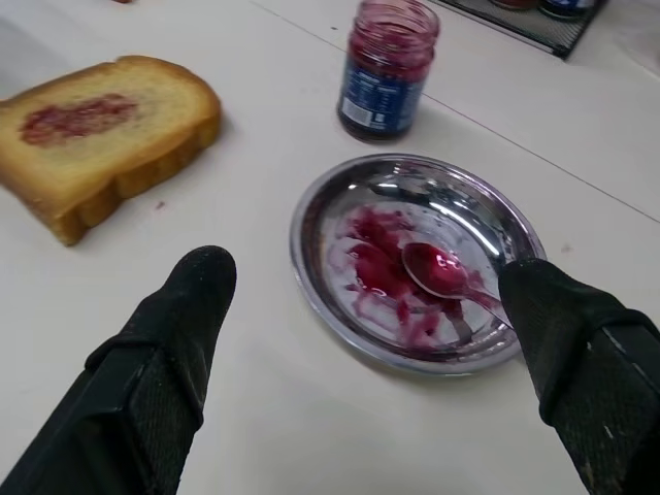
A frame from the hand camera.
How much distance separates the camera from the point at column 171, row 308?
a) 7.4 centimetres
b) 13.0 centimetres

a)

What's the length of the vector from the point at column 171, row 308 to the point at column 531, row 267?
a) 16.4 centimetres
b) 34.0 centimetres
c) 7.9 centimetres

c)

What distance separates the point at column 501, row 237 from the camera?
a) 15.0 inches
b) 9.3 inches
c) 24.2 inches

b)

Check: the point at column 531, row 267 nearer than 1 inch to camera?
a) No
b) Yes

a)

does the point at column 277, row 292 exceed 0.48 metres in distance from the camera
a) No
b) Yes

a)

